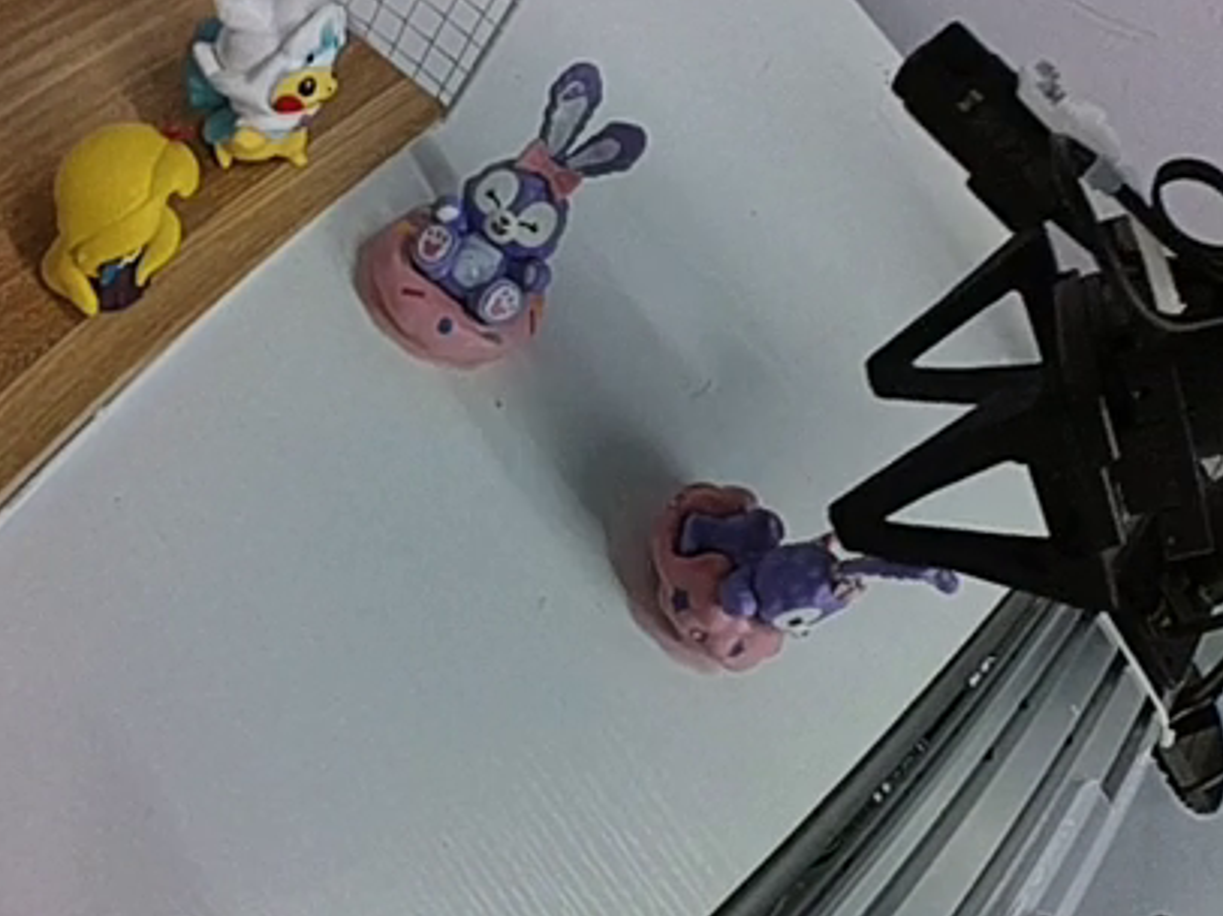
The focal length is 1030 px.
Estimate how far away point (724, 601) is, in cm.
31.7
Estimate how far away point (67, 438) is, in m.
0.241
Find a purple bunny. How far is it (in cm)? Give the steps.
Position in the image: (489, 239)
Edge pixels: (447, 288), (611, 124)
Span in the image = √((611 - 447)² + (288 - 124)²) = 232 px
Physical span ≈ 7.7 cm
Distance from the camera = focal length × physical span / span in the image = 1030 × 7.7 / 232 = 34.2 cm
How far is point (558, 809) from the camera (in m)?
0.285
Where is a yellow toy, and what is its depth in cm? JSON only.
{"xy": [118, 233], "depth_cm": 22.6}
